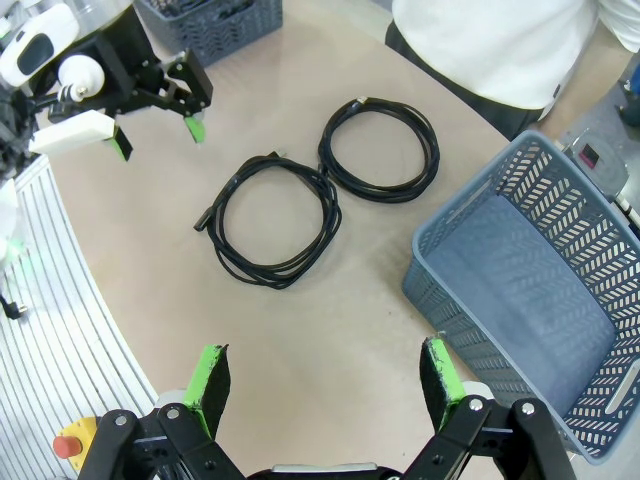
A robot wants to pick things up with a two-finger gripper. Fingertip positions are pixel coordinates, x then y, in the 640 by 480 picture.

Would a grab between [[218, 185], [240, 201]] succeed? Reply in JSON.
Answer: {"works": true}

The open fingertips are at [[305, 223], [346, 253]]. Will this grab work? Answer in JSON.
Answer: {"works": true}

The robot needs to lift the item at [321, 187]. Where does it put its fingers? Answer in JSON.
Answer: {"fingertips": [[298, 248], [324, 263]]}

